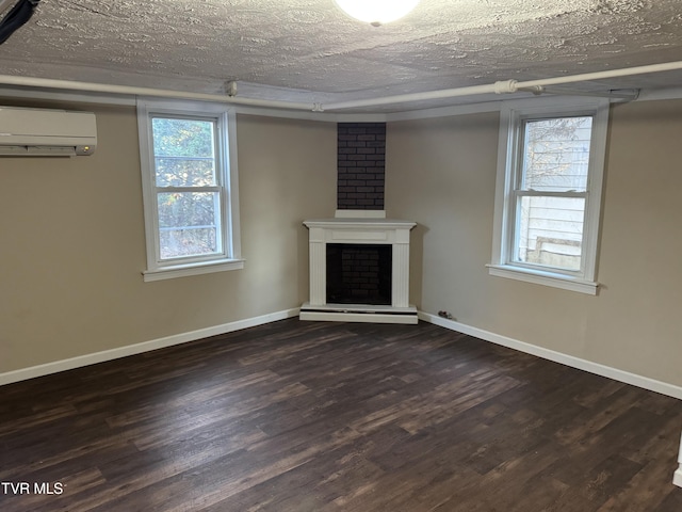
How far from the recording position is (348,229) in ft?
17.4

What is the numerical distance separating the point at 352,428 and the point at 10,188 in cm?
298

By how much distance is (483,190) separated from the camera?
4.73 m

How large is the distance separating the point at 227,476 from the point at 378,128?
3902mm

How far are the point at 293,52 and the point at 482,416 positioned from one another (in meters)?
2.55

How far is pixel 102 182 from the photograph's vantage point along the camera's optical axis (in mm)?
4086

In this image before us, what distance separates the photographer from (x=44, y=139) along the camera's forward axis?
3.52 meters

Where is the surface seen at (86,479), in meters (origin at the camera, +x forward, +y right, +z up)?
(2.67, -1.35, -1.18)

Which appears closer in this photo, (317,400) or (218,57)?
(218,57)

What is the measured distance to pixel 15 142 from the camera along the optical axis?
11.2 ft

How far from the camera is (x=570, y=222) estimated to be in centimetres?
422

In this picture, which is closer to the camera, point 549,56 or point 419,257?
point 549,56

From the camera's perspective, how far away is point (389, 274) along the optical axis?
548 cm

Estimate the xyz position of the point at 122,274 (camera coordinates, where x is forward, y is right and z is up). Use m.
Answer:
(4.29, -1.86, -0.16)

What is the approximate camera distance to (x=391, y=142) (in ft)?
17.9

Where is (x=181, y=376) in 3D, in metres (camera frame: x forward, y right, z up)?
(4.00, -1.26, -0.95)

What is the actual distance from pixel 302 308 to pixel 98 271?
81.3 inches

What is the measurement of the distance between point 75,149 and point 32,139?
12.7 inches

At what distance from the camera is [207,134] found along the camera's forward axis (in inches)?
187

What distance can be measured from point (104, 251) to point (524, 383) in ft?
11.6

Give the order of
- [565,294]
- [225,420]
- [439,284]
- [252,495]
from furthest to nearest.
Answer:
1. [439,284]
2. [565,294]
3. [225,420]
4. [252,495]

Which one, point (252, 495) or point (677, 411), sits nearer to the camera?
point (252, 495)

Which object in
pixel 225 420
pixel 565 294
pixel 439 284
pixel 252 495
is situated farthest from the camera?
pixel 439 284
